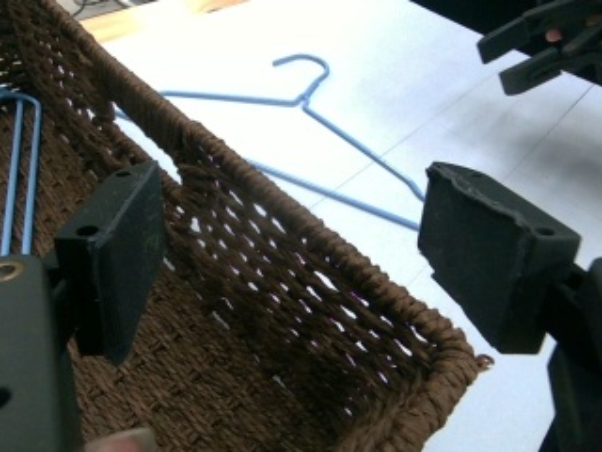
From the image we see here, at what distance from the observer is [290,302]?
0.179m

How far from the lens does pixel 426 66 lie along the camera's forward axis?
50.0 centimetres

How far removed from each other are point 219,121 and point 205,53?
0.389 ft

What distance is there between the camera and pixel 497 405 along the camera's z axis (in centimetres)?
24.7

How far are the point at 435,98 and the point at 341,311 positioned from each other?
0.367 meters

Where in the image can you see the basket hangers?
[14,177]

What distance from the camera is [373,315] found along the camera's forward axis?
14.9 centimetres

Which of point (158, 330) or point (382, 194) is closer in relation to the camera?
point (158, 330)

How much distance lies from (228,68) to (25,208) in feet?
0.816

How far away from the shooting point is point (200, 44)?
447mm

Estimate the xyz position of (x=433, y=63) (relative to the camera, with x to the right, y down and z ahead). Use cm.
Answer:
(16.0, -19.8, 51.1)

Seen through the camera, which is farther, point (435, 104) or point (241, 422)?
point (435, 104)

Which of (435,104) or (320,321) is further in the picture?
(435,104)

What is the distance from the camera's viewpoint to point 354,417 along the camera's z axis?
0.184 m

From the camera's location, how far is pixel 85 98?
0.250m

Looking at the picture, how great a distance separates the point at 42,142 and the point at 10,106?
2.16 inches

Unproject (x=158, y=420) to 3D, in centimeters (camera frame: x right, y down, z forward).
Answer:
(-7.2, 9.9, 20.0)

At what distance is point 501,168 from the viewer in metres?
0.397
